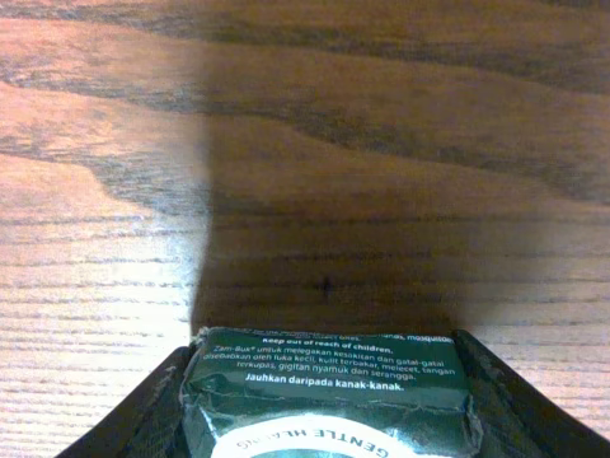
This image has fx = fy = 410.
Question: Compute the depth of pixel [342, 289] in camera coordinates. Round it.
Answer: 9 cm

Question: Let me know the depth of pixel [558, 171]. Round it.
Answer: 8 cm

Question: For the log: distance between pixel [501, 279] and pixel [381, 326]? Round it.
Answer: 3 cm

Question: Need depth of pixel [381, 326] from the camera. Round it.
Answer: 10 cm

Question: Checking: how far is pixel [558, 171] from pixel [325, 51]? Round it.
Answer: 5 cm

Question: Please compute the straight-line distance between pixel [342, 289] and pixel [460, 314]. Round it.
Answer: 3 cm

